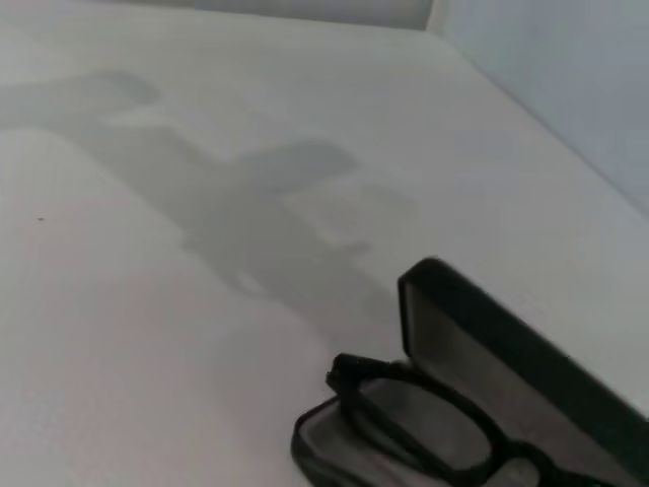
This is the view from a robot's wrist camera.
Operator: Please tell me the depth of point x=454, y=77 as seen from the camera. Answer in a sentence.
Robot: Relative to the camera, point x=454, y=77 sits at a depth of 0.587 metres.
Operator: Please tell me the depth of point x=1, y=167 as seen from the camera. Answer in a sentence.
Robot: Relative to the camera, point x=1, y=167 sits at a depth of 0.337 metres.
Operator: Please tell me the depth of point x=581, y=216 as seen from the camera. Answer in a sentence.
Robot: Relative to the camera, point x=581, y=216 sits at a depth of 0.438 metres.
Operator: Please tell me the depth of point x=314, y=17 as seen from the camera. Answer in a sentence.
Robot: Relative to the camera, point x=314, y=17 sits at a depth of 0.631 metres.
